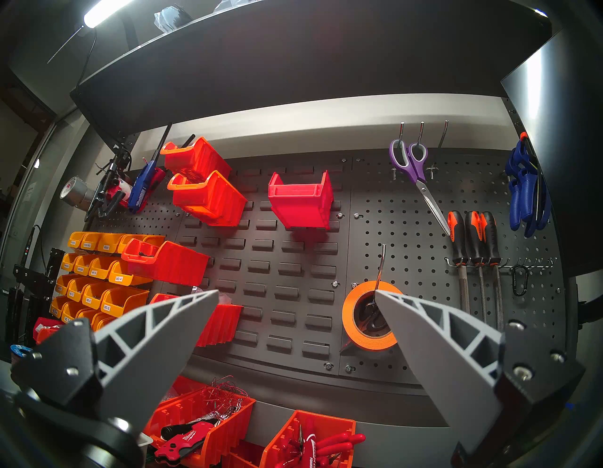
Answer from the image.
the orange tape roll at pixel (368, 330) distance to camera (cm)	37.3
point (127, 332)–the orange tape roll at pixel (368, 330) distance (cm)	37.8
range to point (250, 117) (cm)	88.4
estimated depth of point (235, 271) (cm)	52.3
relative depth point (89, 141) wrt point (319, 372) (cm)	84.7
